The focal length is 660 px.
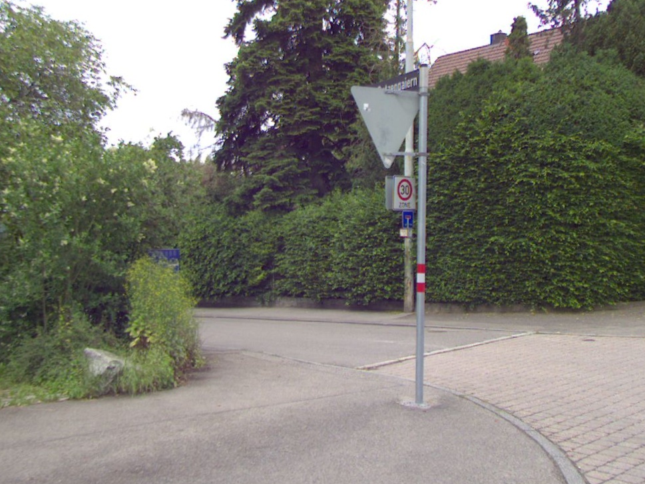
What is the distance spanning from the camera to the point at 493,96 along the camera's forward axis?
15.8 metres

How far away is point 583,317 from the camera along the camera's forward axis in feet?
46.1

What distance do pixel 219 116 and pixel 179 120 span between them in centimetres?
151

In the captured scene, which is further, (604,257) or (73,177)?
(604,257)

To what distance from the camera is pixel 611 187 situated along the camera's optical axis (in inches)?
582

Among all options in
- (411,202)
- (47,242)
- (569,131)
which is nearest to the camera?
(47,242)

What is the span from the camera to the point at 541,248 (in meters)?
15.1

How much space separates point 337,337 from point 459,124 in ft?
20.0

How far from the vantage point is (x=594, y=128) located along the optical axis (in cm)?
1482

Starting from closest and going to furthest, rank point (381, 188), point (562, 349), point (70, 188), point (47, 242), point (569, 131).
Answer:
point (47, 242) → point (70, 188) → point (562, 349) → point (569, 131) → point (381, 188)

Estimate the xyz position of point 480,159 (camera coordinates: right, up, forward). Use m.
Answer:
(3.64, 1.84, 15.66)

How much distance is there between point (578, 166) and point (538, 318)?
11.0 ft

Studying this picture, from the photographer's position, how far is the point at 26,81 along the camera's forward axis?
50.7 feet

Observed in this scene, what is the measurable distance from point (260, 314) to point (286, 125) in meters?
6.16

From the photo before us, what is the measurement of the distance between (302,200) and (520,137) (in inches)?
311

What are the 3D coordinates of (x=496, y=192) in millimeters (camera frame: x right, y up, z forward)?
(3973, 1083, 15467)

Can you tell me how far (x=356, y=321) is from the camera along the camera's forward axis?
16.3 meters

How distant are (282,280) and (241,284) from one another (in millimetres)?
1703

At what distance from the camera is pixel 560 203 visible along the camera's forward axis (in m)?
14.8

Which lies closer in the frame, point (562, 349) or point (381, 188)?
point (562, 349)

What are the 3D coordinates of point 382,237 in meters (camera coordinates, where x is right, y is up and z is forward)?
(1.55, 0.12, 17.51)

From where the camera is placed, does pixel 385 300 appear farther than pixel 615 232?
Yes

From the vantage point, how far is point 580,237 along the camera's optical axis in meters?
14.9
